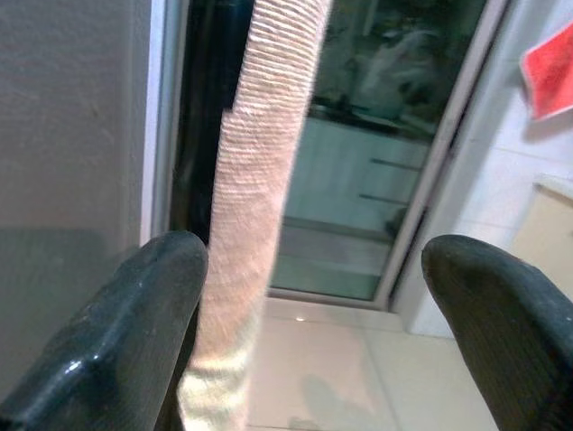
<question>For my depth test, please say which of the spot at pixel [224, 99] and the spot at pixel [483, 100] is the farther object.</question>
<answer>the spot at pixel [483, 100]</answer>
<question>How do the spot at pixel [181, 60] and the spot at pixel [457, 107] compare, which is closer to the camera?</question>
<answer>the spot at pixel [181, 60]</answer>
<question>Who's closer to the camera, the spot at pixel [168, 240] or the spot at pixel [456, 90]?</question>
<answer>the spot at pixel [168, 240]</answer>
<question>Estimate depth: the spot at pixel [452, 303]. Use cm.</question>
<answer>8.8 cm</answer>
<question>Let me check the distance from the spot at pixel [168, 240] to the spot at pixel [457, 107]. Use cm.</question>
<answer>129.9 cm</answer>
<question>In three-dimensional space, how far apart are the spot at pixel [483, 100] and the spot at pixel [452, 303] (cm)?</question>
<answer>127.9 cm</answer>
